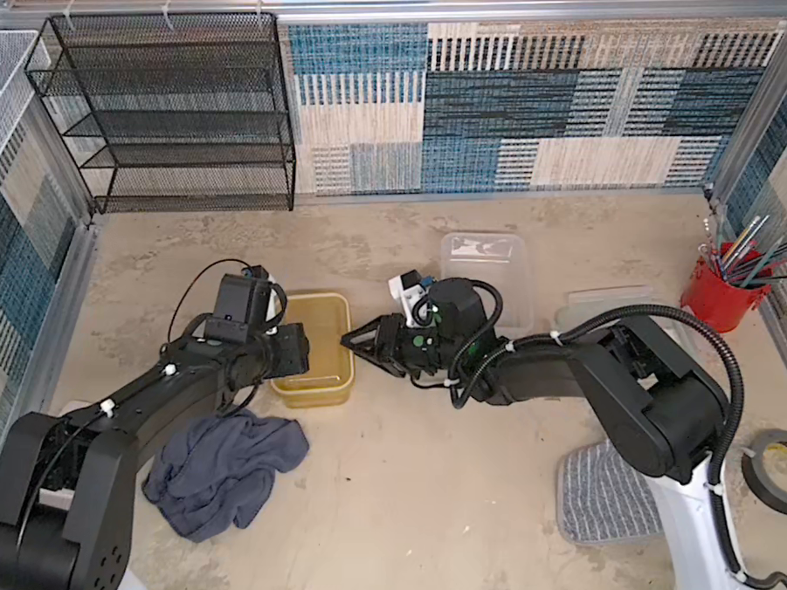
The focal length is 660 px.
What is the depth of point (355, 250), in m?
1.16
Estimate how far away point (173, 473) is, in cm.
86.0
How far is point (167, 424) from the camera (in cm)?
57.0
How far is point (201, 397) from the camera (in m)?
0.63
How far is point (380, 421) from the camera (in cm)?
95.1
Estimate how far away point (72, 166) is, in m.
1.01
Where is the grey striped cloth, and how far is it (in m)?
(602, 500), 0.870 m
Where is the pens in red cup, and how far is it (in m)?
(749, 257), 1.001 m
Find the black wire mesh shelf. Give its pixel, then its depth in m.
(157, 111), 1.114 m
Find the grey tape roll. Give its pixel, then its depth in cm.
(755, 479), 86.9 cm
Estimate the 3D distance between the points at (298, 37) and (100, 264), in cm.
51.6
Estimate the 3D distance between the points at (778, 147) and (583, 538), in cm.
71.8
